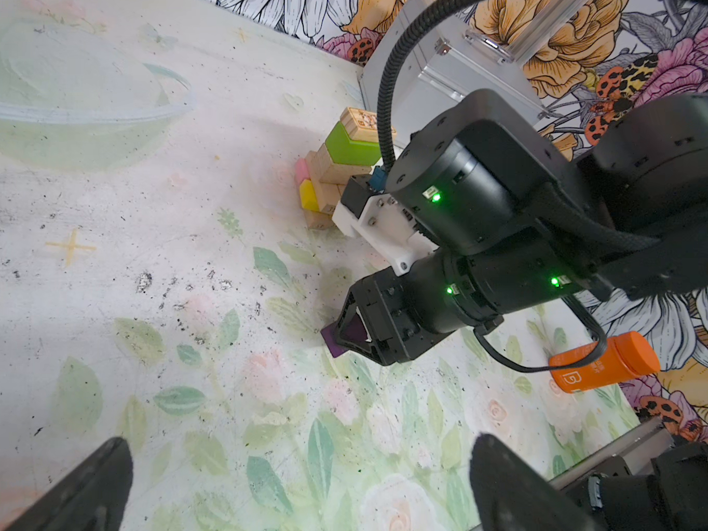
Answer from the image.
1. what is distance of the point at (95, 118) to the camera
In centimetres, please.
31.1 cm
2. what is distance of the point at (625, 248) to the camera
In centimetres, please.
18.3 cm
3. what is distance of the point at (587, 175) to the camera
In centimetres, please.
21.9 cm
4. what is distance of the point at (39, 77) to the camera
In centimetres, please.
29.5 cm
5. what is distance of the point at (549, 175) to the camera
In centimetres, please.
18.4 cm
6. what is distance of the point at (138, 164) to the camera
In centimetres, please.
31.6 cm
